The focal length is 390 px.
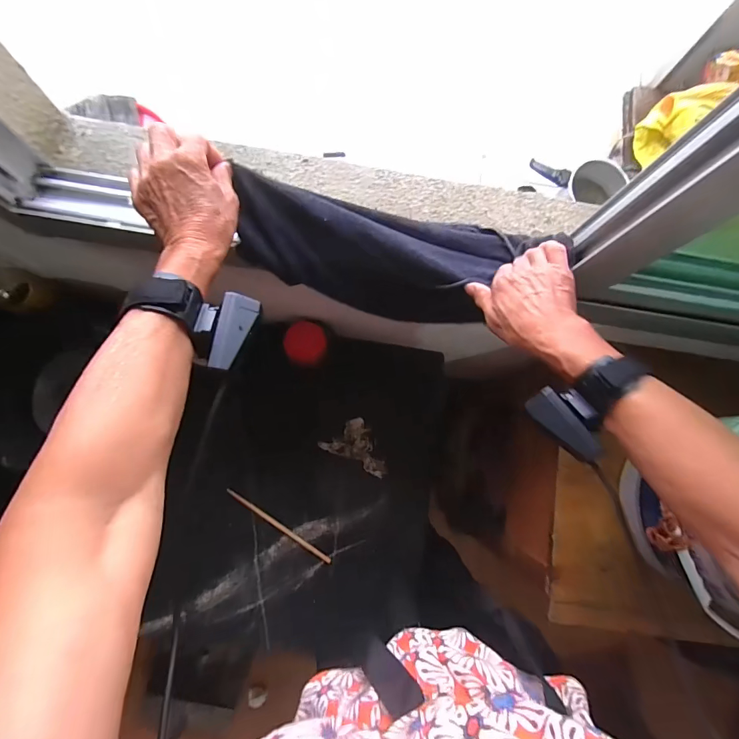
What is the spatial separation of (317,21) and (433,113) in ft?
1.809

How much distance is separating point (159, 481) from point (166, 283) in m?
0.142

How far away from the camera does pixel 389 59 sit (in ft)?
4.767

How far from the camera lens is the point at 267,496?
855mm

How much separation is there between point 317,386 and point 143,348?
716mm

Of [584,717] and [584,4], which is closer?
[584,717]

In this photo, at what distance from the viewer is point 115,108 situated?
2.958 ft

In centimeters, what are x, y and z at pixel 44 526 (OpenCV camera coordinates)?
(-15.8, 7.6, 18.8)

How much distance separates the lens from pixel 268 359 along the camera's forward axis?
0.899 metres

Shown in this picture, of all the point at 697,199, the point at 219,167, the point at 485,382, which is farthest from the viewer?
the point at 485,382

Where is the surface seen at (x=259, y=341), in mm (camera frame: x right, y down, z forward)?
(-249, -63, 876)

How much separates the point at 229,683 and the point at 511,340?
3.993 ft

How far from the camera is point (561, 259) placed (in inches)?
15.82

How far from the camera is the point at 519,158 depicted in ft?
4.855

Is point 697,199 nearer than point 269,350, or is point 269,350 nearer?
point 697,199

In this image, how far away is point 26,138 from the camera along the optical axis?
18.33 inches

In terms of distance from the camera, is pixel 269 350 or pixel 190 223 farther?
pixel 269 350

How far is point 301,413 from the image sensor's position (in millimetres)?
952

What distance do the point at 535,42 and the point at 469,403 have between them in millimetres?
1499

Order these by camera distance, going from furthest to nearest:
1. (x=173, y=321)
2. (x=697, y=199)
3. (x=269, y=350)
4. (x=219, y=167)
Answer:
(x=269, y=350), (x=697, y=199), (x=219, y=167), (x=173, y=321)

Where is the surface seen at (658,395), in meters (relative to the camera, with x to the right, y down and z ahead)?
(0.222, 0.020, 0.297)

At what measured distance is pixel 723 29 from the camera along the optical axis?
122.1 centimetres

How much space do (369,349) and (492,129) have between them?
3.530 ft
